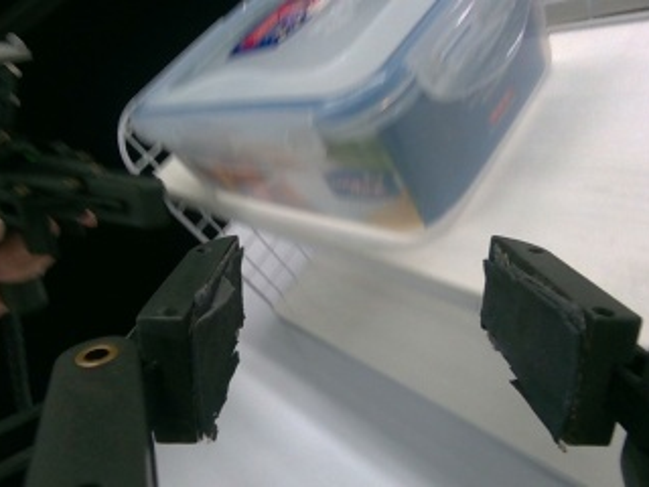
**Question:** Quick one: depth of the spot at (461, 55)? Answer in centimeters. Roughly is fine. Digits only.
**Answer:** 14

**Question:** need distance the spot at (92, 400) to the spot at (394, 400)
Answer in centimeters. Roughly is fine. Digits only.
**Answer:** 33

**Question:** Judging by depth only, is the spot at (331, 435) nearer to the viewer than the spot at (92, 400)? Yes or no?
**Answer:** No

